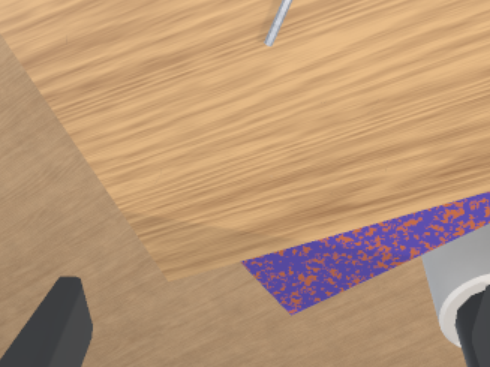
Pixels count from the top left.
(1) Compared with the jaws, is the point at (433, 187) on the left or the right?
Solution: right
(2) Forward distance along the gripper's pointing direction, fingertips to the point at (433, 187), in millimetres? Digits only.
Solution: 240
